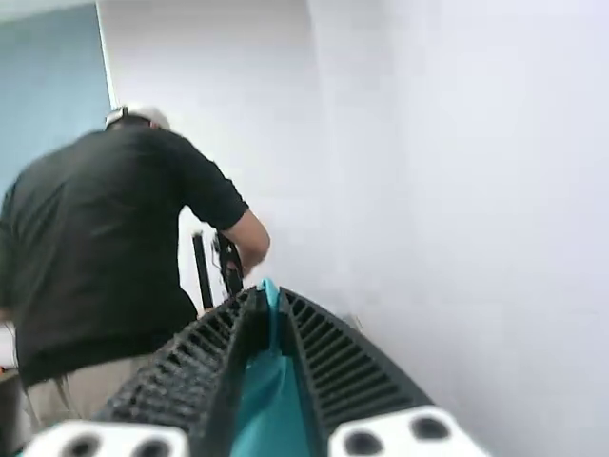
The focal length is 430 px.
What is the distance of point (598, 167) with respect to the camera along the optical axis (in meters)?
0.571

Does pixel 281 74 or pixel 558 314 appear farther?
pixel 281 74

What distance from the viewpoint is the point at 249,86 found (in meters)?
1.435

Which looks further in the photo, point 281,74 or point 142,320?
point 281,74

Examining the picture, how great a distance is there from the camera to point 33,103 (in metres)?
1.628

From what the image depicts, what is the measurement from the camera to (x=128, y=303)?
26.54 inches

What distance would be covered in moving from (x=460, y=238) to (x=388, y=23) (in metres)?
0.622

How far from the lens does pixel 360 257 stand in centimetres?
136.4

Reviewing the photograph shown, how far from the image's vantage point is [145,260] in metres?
0.701

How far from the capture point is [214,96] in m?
1.459

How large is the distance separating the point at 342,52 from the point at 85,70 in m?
0.948

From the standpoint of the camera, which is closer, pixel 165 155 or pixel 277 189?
pixel 165 155

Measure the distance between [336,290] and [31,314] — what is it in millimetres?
924

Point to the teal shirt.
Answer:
[271, 401]

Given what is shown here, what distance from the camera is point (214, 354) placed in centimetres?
10.0

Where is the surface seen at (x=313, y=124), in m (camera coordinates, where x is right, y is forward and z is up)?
(0.046, 1.396, 0.318)

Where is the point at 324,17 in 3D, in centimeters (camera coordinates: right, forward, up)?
(7.7, 130.1, 61.4)

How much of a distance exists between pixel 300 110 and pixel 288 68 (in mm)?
143
